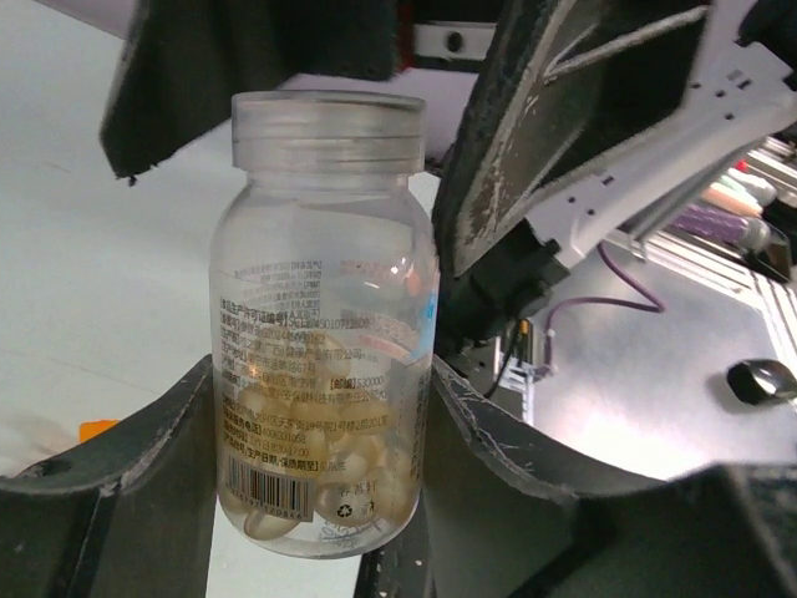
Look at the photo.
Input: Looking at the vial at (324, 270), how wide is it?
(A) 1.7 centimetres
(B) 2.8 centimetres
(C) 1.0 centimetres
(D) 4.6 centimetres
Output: (D) 4.6 centimetres
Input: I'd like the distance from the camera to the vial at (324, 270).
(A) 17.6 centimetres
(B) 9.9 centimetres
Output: (B) 9.9 centimetres
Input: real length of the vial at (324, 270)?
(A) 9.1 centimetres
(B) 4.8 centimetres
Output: (A) 9.1 centimetres
